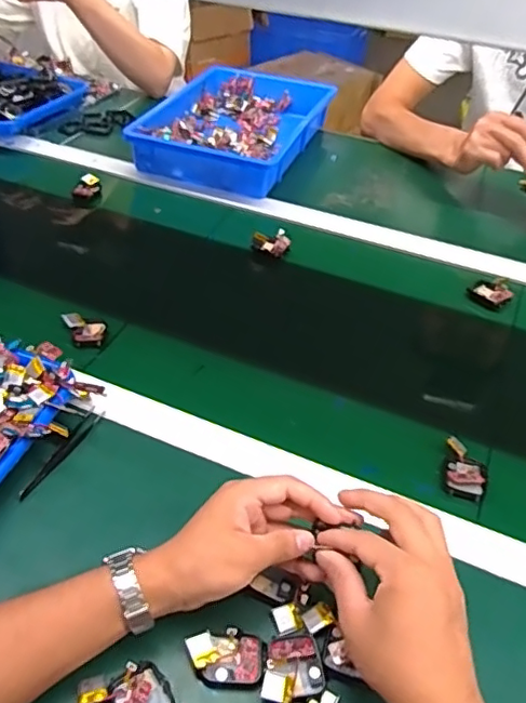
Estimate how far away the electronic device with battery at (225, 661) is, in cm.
43.9
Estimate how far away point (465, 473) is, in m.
0.557
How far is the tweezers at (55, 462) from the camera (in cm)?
57.3
